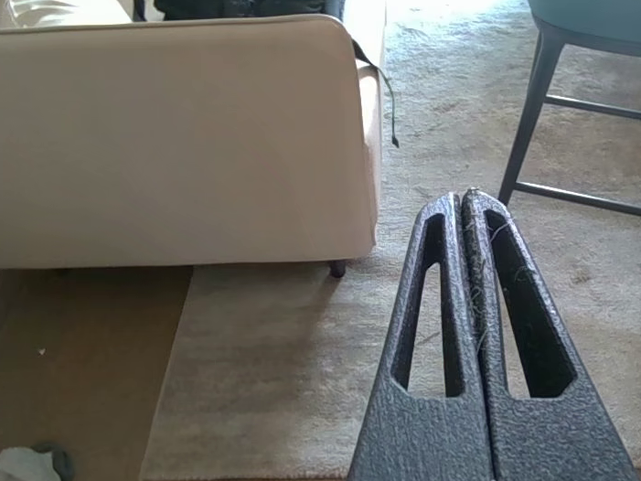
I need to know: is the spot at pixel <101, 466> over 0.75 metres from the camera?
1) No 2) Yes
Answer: 2
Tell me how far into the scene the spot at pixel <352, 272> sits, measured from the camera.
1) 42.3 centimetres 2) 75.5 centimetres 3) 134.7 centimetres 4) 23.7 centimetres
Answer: 3
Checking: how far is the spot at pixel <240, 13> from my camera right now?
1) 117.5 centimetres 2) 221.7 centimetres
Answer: 1
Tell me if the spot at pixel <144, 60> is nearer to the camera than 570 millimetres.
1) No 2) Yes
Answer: 1
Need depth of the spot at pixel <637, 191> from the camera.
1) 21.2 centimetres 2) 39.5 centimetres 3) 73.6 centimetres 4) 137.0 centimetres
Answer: 4
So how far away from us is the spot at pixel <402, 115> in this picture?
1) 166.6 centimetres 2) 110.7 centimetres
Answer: 1
